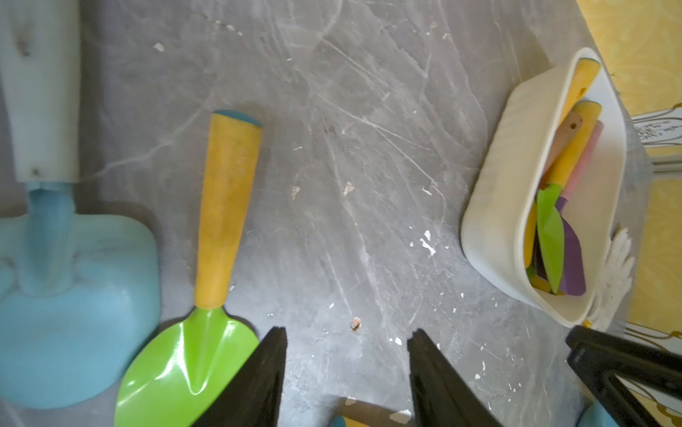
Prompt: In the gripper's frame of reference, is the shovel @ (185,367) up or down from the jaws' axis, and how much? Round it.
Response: Down 2 in

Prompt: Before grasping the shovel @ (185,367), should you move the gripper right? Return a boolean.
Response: False

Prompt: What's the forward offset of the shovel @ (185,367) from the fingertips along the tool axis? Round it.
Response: 1 in

